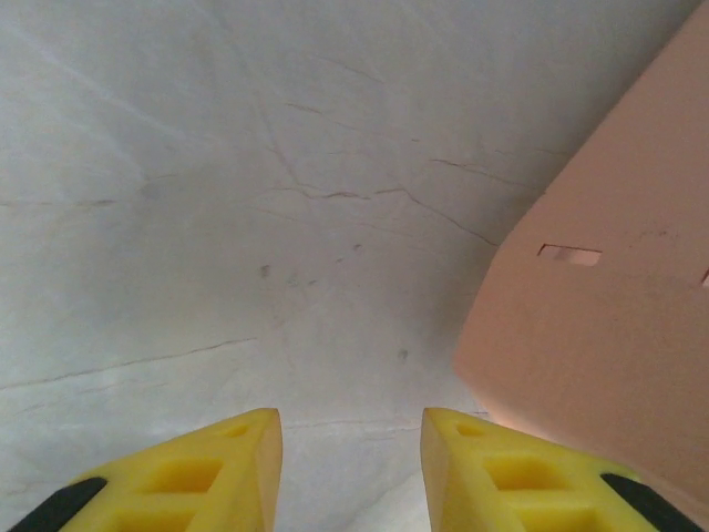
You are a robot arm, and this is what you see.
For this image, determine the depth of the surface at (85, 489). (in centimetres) The surface at (85, 489) sits about 6.1 centimetres away.
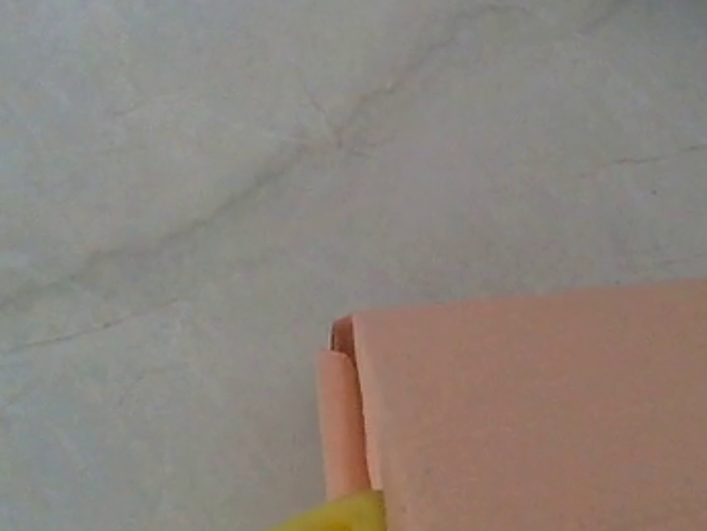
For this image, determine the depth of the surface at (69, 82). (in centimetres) The surface at (69, 82) sits about 21.6 centimetres away.
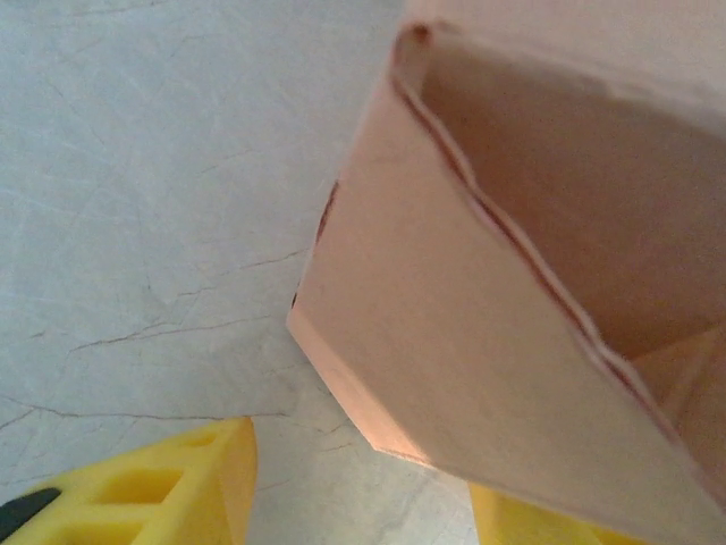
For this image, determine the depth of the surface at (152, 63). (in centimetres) The surface at (152, 63) sits about 13.3 centimetres away.
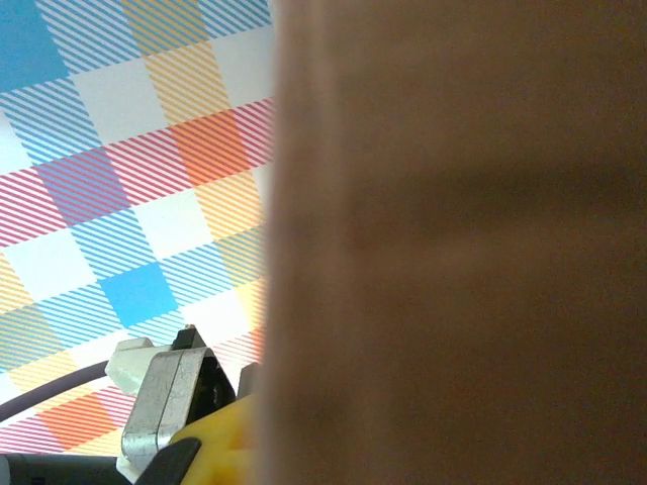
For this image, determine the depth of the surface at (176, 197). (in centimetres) The surface at (176, 197) sits about 56.6 centimetres away.
